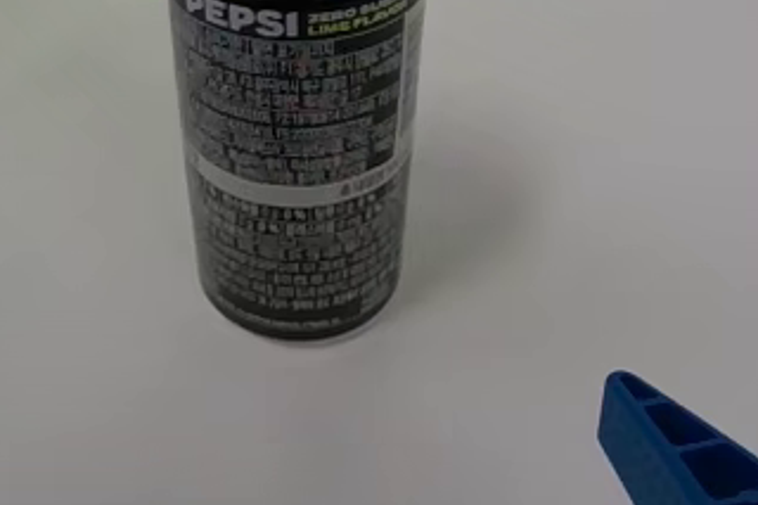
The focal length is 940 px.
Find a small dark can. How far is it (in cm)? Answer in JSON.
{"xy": [297, 105], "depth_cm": 17.7}
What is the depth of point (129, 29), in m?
0.335
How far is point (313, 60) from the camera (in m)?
0.170
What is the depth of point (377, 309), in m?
0.224
